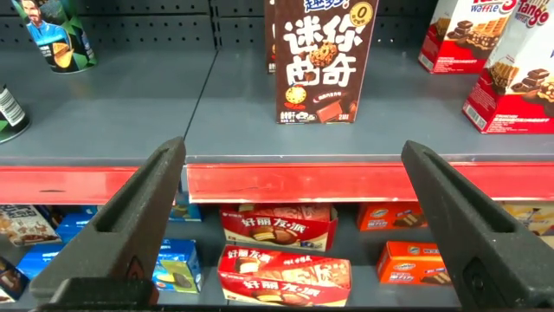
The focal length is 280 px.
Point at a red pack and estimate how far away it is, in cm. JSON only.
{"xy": [272, 277], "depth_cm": 50.4}
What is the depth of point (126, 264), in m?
0.071
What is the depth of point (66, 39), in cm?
40.6
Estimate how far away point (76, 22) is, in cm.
41.4
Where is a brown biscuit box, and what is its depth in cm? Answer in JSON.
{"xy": [324, 29], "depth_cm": 25.9}
